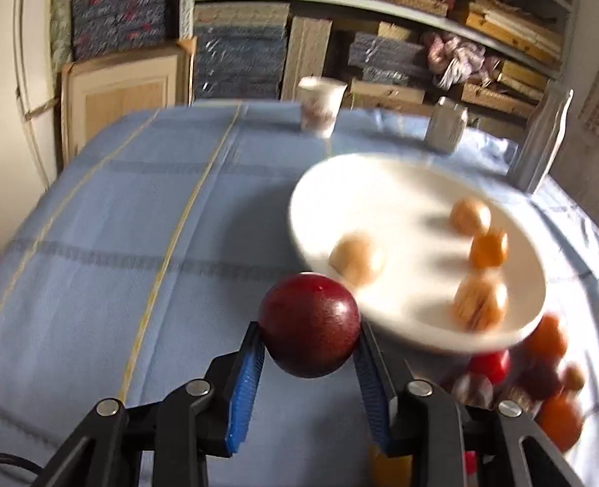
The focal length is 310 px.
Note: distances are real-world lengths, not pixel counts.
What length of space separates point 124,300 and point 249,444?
5.61 inches

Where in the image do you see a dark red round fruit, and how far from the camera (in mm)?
(310, 326), 100 mm

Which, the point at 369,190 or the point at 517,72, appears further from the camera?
the point at 517,72

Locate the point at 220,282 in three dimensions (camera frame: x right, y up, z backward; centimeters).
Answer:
(-6.2, -3.0, -23.2)

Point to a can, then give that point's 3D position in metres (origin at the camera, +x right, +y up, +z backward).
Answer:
[446, 127], at (0.250, 0.200, -0.452)

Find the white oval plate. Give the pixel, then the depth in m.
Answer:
(322, 197), 0.293 m

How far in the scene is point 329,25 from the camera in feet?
3.433

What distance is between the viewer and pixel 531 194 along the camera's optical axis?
42.7 cm

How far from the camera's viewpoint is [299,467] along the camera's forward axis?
0.137 meters

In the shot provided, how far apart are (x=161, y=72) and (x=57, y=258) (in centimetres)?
110.0

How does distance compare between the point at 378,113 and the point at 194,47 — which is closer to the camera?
the point at 378,113

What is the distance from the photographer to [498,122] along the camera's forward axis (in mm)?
1189

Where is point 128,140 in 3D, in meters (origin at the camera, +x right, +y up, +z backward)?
(-0.271, 0.165, -0.409)

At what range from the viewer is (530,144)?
0.391 meters

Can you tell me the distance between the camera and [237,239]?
0.269 m

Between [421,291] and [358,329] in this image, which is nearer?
[358,329]

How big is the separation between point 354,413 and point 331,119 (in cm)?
41.8

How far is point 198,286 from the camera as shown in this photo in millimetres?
226

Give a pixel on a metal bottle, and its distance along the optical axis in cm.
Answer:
(543, 142), 37.1 cm

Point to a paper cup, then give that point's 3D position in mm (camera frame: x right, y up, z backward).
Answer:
(320, 105), at (31, 210, -431)

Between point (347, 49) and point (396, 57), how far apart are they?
21.6 cm

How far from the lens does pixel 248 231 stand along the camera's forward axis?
0.917 feet
